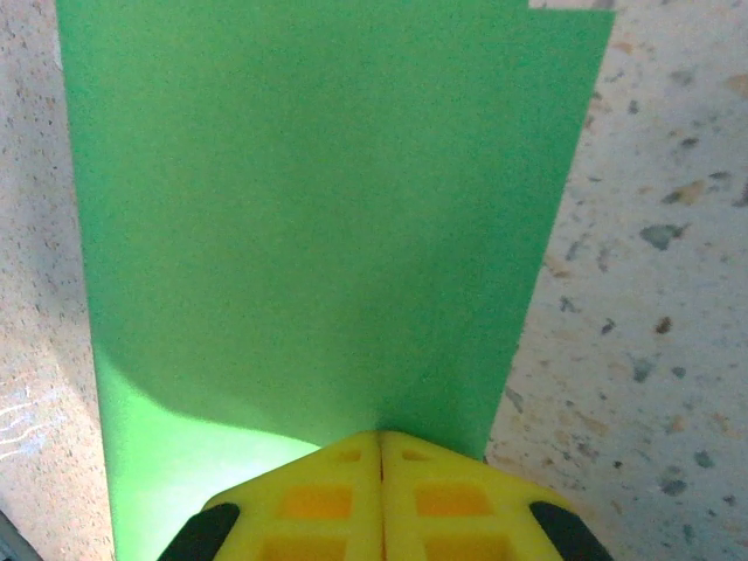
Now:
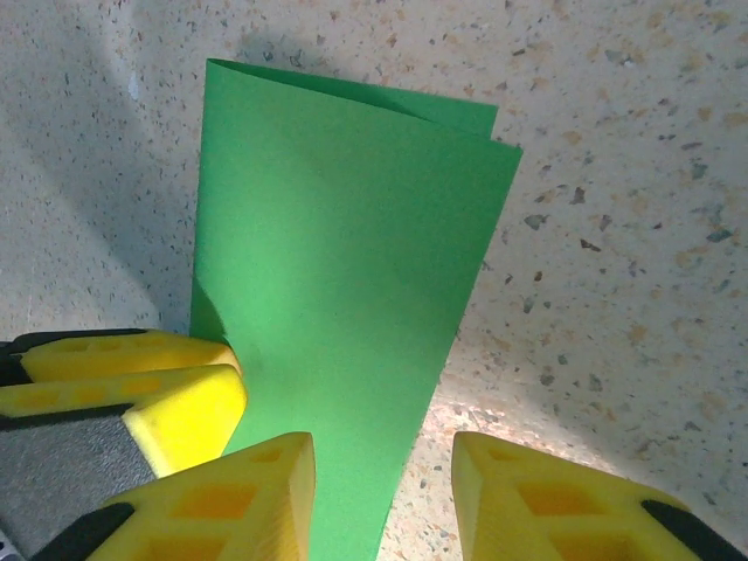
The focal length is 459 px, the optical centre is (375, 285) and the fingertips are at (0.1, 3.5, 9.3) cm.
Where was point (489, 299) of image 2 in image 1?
[571, 356]
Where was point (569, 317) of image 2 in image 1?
[722, 394]
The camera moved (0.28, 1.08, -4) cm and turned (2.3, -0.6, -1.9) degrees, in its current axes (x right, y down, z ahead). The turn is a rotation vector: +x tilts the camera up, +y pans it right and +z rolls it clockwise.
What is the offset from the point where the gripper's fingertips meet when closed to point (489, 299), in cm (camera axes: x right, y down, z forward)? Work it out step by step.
Match in image 1: (571, 356)
Lens distortion: small
Corrected for the turn = (571, 356) rotated by (-2.3, 0.6, 1.9) degrees = (575, 382)
Parallax in x = 575 - 489 = 86 px
Pixels from centre = 575 - 375 = 200 px
Depth = (focal length × move right - pixels from centre × move ahead) / parallax = (459 × 0.28 - 200 × (-4)) / 86 = (128.52 - (-800)) / 86 = 928.52 / 86 = 10.8 cm
Right of the camera = (x - centre x) × depth / focal length = (489 - 375) × 10.8 / 459 = 2.7 cm
Down from the camera = (y - centre y) × depth / focal length = (299 - 285) × 10.8 / 459 = 0.3 cm
Offset = (right, down, depth) - fingertips = (2.7, 0.3, 10.8) - (0.1, 3.5, 9.3) = (2.6, -3.2, 1.5) cm
If I closed now, would that point be between the fingertips? no
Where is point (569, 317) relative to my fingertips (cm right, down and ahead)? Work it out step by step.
Match in image 1: (722, 394)
Lens distortion: small
Corrected for the turn = (722, 394) rotated by (-2.3, 0.6, 1.9) degrees = (729, 426)
Parallax in x = 729 - 569 = 160 px
Pixels from centre = 729 - 375 = 354 px
Depth = (focal length × move right - pixels from centre × move ahead) / parallax = (459 × 0.28 - 354 × (-4)) / 160 = (128.52 - (-1416)) / 160 = 1544.52 / 160 = 9.7 cm
Right of the camera = (x - centre x) × depth / focal length = (569 - 375) × 9.7 / 459 = 4.1 cm
Down from the camera = (y - centre y) × depth / focal length = (317 - 285) × 9.7 / 459 = 0.7 cm
Offset = (right, down, depth) - fingertips = (4.1, 0.7, 9.7) - (0.1, 3.5, 9.3) = (4.0, -2.8, 0.4) cm
If I closed now, would that point be between the fingertips? no
